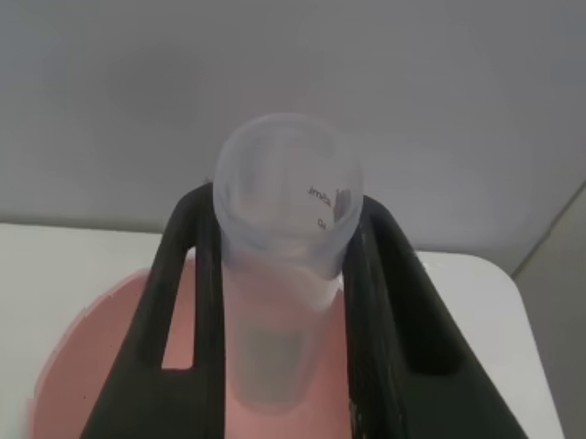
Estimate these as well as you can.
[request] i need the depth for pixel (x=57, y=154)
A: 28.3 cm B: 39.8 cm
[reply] A
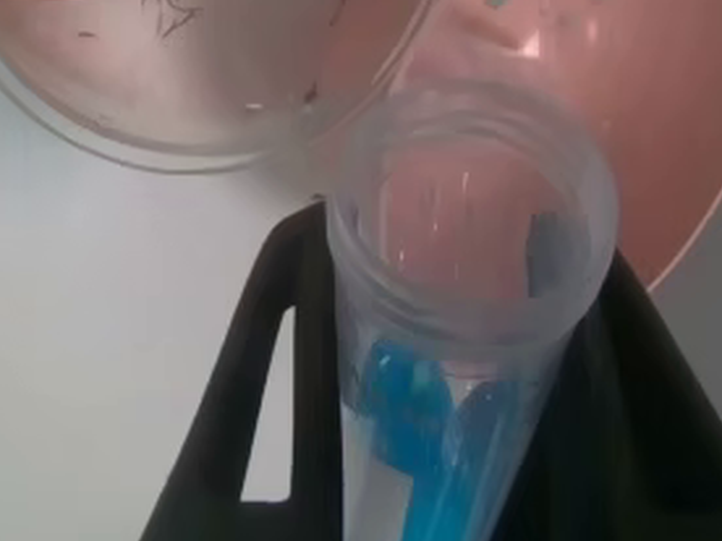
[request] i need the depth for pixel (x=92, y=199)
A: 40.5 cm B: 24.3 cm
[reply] B
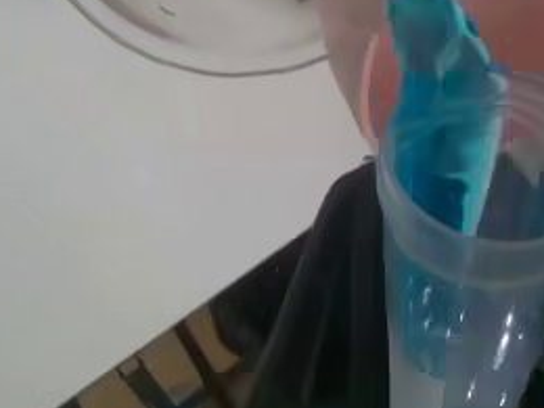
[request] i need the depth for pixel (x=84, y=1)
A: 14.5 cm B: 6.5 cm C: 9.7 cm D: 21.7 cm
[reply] D
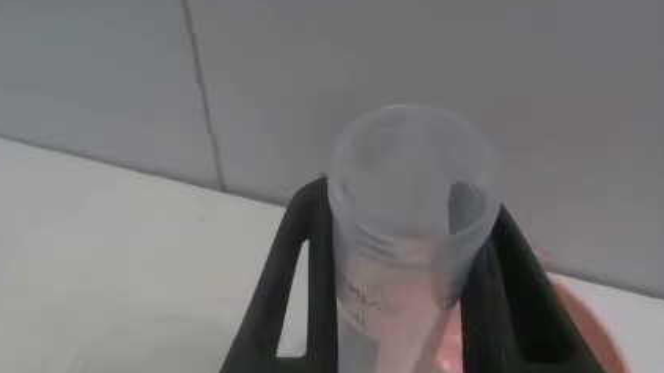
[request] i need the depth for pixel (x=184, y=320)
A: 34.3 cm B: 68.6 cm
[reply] A
